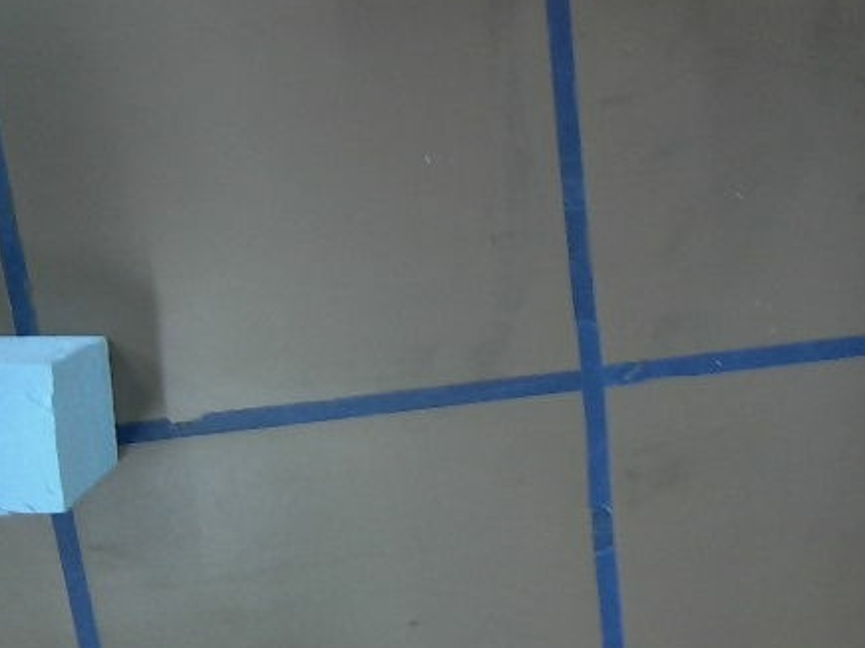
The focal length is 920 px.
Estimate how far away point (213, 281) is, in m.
0.402
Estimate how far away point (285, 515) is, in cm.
42.4
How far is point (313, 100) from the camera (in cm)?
38.6
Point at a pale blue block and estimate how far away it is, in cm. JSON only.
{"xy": [6, 416], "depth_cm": 35.2}
